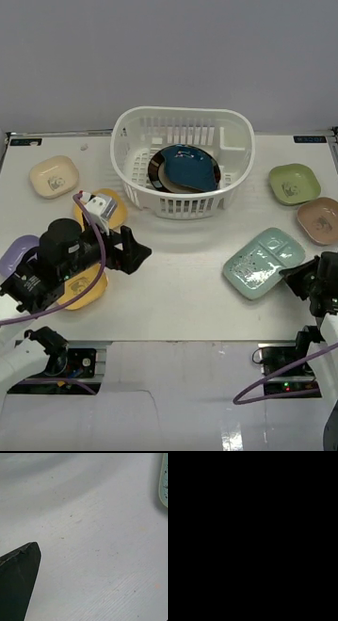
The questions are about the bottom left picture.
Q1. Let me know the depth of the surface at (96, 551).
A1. It's roughly 15 in from the lens.

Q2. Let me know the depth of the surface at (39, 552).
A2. It's roughly 6 in from the lens.

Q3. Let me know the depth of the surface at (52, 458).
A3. It's roughly 15 in from the lens.

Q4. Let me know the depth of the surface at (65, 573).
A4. It's roughly 14 in from the lens.

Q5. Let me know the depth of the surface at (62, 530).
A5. It's roughly 15 in from the lens.

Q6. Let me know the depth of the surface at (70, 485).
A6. It's roughly 15 in from the lens.

